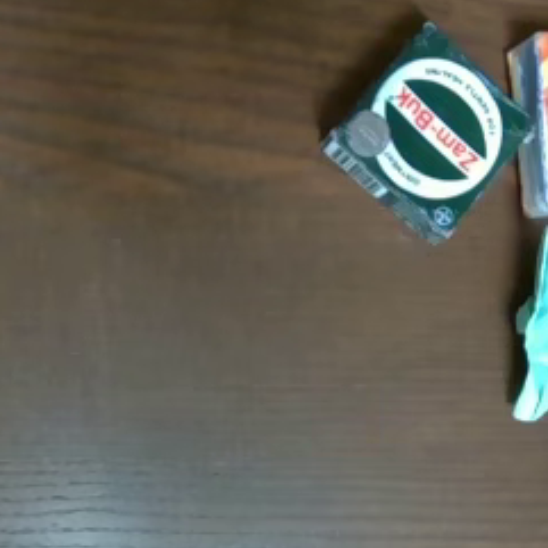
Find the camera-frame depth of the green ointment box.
0.295 metres.
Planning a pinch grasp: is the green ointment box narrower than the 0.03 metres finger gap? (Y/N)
N.
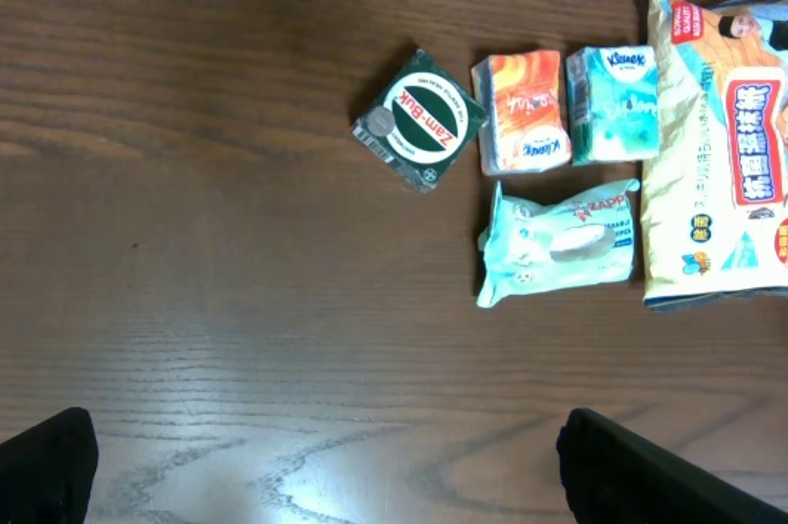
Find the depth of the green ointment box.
0.296 metres.
